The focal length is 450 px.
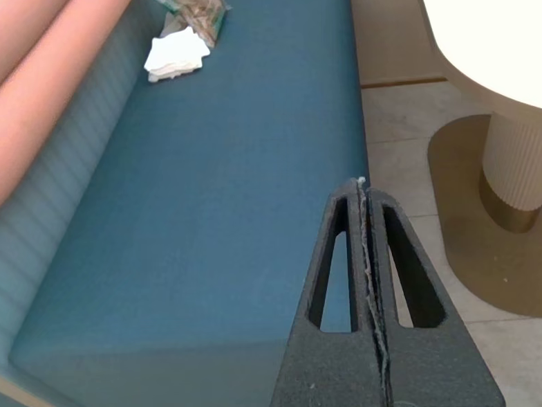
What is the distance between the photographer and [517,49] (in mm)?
412

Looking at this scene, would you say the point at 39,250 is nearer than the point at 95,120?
Yes

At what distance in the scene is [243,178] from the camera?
0.795 metres

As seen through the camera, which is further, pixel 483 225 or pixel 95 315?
pixel 483 225

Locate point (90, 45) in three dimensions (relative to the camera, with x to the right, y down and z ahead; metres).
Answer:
(-0.328, -0.291, 0.883)

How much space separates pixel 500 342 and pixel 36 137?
3.237 ft

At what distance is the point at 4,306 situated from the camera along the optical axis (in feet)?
2.229

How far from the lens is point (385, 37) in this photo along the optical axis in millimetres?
1571

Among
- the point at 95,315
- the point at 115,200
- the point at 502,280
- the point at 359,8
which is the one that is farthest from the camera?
the point at 359,8

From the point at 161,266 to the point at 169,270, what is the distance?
19 millimetres

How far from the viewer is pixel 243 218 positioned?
0.728m

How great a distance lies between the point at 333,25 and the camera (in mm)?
1122

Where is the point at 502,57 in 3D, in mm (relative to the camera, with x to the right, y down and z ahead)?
(218, -137, 408)

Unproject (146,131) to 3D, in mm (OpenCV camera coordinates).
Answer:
(-249, -145, 959)

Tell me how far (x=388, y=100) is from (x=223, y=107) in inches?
32.99

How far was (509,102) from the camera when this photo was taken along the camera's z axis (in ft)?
1.213

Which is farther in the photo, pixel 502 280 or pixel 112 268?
pixel 502 280

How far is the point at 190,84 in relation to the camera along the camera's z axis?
1.051 m

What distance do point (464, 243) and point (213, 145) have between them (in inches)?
26.96

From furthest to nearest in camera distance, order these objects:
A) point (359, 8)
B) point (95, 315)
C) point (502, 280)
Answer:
point (359, 8), point (502, 280), point (95, 315)

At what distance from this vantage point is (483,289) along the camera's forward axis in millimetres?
1031

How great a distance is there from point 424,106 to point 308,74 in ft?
2.336

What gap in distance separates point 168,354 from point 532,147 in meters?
0.836
